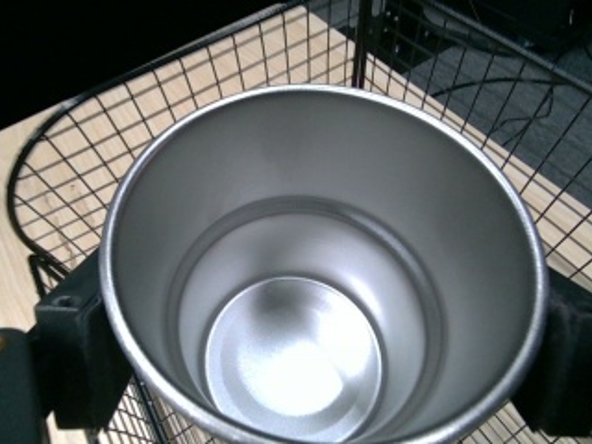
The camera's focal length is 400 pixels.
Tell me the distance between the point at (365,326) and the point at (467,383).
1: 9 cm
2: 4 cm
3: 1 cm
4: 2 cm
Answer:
2: 4 cm
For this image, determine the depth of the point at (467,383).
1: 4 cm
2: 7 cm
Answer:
2: 7 cm
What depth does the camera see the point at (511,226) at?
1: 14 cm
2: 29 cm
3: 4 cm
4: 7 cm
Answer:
4: 7 cm
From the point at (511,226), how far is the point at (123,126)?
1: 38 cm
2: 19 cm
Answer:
1: 38 cm
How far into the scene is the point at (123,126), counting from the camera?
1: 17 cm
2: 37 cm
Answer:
2: 37 cm
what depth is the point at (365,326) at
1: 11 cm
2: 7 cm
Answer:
1: 11 cm
